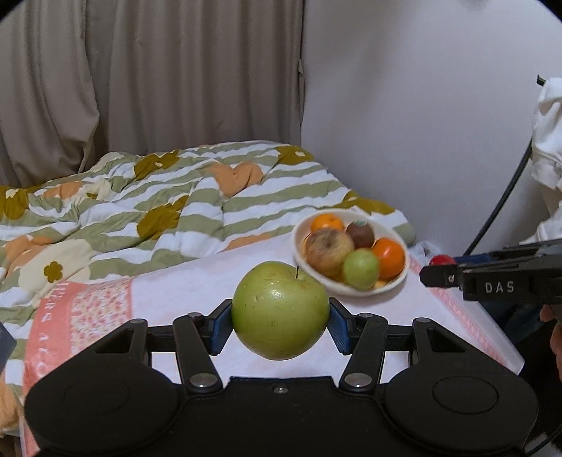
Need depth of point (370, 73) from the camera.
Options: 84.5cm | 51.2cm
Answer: 84.5cm
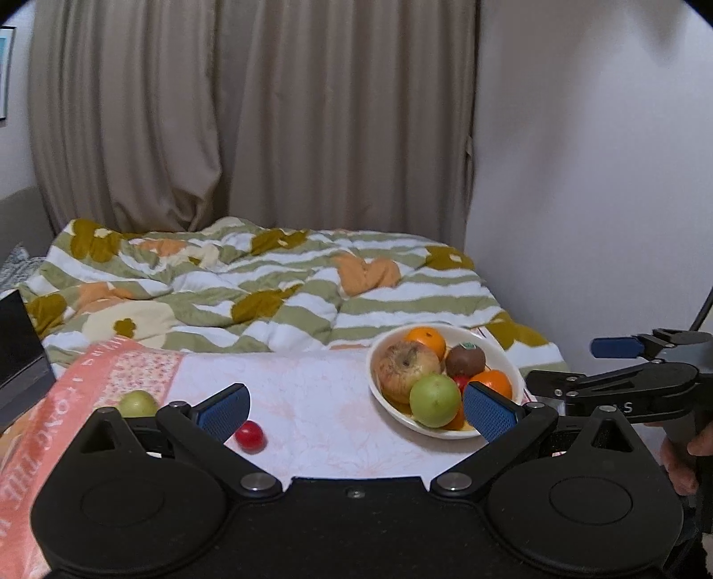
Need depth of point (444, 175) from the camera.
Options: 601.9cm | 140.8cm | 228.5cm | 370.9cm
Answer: 140.8cm
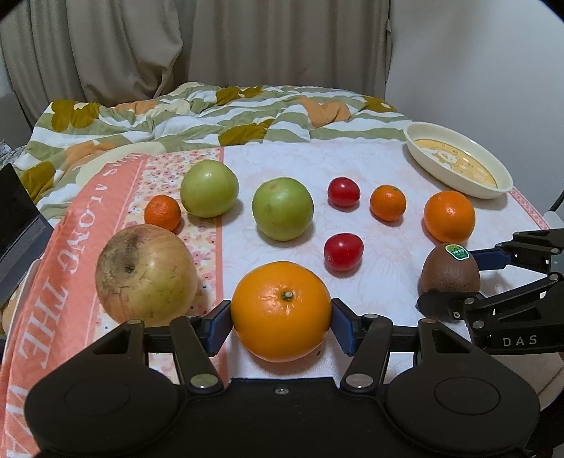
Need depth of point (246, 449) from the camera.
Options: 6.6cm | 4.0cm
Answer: 4.0cm
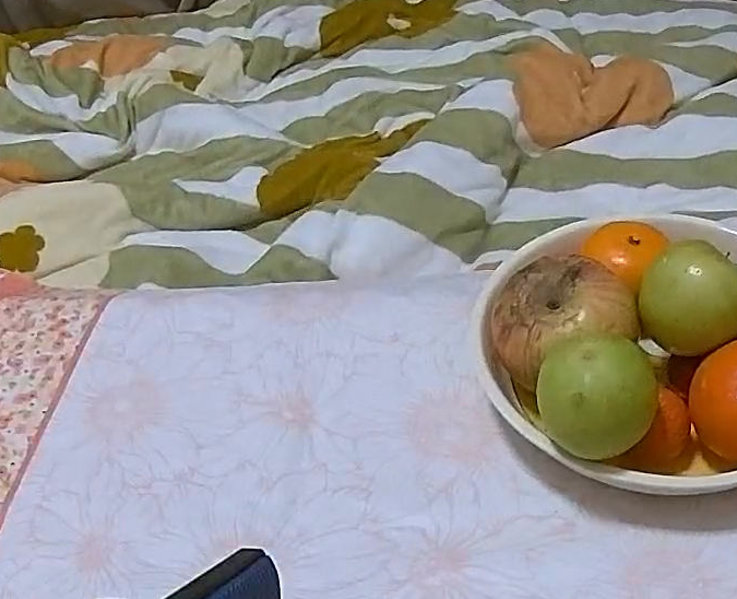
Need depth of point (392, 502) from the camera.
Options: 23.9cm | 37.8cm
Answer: 37.8cm
